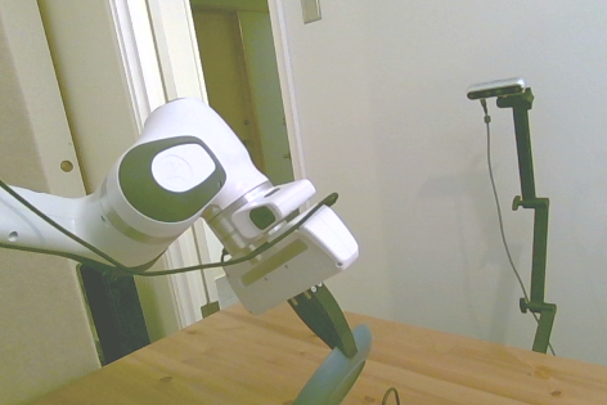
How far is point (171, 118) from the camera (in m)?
0.529
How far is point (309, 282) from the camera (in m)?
0.558
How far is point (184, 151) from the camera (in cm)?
49.3
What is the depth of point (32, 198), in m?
0.504
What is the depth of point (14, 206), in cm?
48.7
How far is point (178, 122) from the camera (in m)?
0.529
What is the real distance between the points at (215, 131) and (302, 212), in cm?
13.5
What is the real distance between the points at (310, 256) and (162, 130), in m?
0.200
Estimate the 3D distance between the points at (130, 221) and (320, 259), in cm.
19.0
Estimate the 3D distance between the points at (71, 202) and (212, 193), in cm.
16.1
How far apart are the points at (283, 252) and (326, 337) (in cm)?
11.9
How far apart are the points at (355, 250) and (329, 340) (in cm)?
12.9
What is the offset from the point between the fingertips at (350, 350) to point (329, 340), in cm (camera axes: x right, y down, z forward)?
-2.5, -1.4, -0.6
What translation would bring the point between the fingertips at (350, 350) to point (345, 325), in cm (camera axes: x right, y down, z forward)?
-0.6, -3.1, -0.9
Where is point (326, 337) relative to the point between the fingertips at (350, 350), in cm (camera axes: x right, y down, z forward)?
-2.9, -1.6, -0.4
